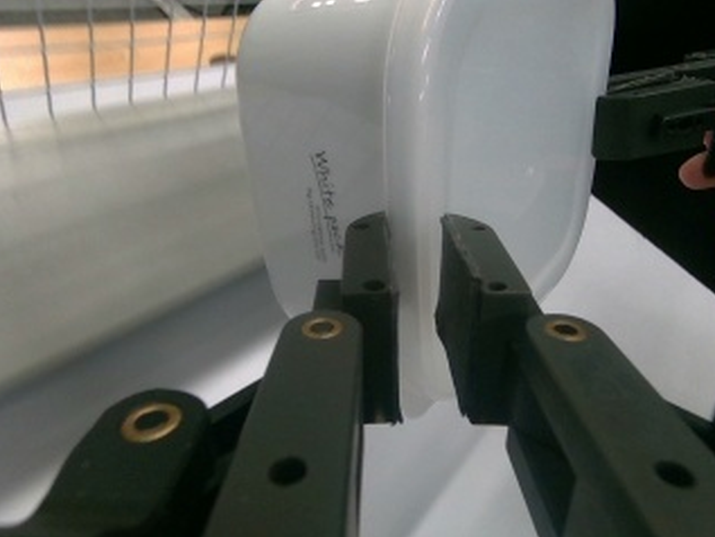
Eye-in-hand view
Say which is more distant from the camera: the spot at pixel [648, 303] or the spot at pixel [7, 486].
Farther: the spot at pixel [648, 303]
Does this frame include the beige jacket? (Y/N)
N
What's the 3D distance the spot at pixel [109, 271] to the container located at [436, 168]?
I get 21.3cm.
